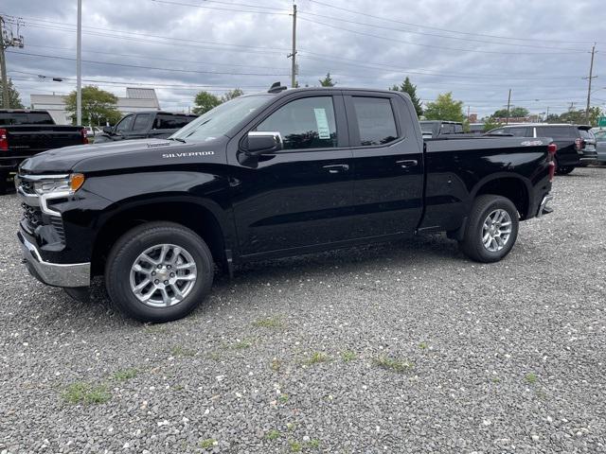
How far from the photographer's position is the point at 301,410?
2.73 metres

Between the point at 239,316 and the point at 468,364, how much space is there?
187 cm

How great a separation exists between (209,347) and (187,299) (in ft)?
1.88

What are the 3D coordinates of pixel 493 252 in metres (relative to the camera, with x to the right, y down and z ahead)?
(2.23, 0.29, 5.55)

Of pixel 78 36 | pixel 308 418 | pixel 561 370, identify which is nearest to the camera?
pixel 308 418

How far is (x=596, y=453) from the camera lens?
2.38 m

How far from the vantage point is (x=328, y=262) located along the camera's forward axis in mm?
5570

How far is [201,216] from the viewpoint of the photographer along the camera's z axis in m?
4.09

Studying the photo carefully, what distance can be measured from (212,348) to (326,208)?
1.68 m

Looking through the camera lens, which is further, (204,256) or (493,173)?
(493,173)

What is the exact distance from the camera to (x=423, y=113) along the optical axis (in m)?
59.2

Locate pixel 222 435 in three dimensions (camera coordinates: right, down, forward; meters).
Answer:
(-0.43, 1.10, 2.51)

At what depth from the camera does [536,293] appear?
15.1 feet

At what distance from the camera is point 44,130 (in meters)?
9.69

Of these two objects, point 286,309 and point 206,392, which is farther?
point 286,309

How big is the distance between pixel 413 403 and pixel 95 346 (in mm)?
2300

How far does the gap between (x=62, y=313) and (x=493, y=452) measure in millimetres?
3484

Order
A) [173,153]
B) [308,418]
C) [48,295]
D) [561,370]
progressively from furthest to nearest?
1. [48,295]
2. [173,153]
3. [561,370]
4. [308,418]

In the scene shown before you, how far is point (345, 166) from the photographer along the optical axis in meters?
4.45

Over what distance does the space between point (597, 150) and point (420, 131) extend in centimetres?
1505

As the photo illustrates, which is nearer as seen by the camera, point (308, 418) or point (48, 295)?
point (308, 418)

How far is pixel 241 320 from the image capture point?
398 cm

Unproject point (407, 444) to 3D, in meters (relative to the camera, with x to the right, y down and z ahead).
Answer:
(0.54, 1.12, 2.46)
